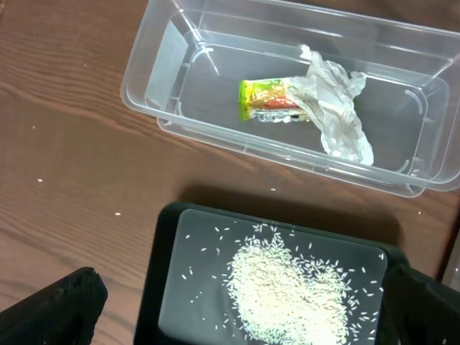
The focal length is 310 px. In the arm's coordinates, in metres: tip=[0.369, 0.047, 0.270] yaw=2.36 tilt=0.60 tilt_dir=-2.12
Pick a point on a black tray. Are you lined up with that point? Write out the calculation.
Black tray: pixel (171, 278)
Spot straight below the gripper: (275, 230)
Gap right in the image ≈ -0.129 m
Gap up in the image ≈ -0.062 m
Image right, in the arm's axes = (cos(yaw), sin(yaw)) = (cos(2.36), sin(2.36)) = (-0.710, 0.704)
Image up, in the arm's axes = (-sin(yaw), cos(yaw)) = (-0.704, -0.710)
Move = gap right * image right + gap up * image up = -0.129 * (-0.710, 0.704) + (-0.062) * (-0.704, -0.710) = (0.135, -0.047) m
Target = tip + move = (0.369, 0.047) + (0.135, -0.047) = (0.504, 0.000) m
Length of the move = sqrt(0.135^2 + (-0.047)^2) = 0.143 m
Lined up (within 0.02 m)? 0.143 >= 0.02, so no
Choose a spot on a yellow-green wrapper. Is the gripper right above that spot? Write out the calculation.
Yellow-green wrapper: pixel (265, 99)
Spot straight below the gripper: (275, 230)
Gap right in the image ≈ -0.009 m
Gap up in the image ≈ 0.149 m
Image right, in the arm's axes = (cos(yaw), sin(yaw)) = (cos(2.36), sin(2.36)) = (-0.710, 0.704)
Image up, in the arm's axes = (-sin(yaw), cos(yaw)) = (-0.704, -0.710)
Move = gap right * image right + gap up * image up = -0.009 * (-0.710, 0.704) + 0.149 * (-0.704, -0.710) = (-0.099, -0.112) m
Target = tip + move = (0.369, 0.047) + (-0.099, -0.112) = (0.270, -0.065) m
Length of the move = sqrt((-0.099)^2 + (-0.112)^2) = 0.149 m
Lined up (within 0.02 m)? 0.149 >= 0.02, so no
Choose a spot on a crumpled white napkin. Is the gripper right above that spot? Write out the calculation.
Crumpled white napkin: pixel (338, 105)
Spot straight below the gripper: (275, 230)
Gap right in the image ≈ 0.067 m
Gap up in the image ≈ 0.130 m
Image right, in the arm's axes = (cos(yaw), sin(yaw)) = (cos(2.36), sin(2.36)) = (-0.710, 0.704)
Image up, in the arm's axes = (-sin(yaw), cos(yaw)) = (-0.704, -0.710)
Move = gap right * image right + gap up * image up = 0.067 * (-0.710, 0.704) + 0.130 * (-0.704, -0.710) = (-0.139, -0.045) m
Target = tip + move = (0.369, 0.047) + (-0.139, -0.045) = (0.230, 0.002) m
Length of the move = sqrt((-0.139)^2 + (-0.045)^2) = 0.146 m
Lined up (within 0.02 m)? 0.146 >= 0.02, so no
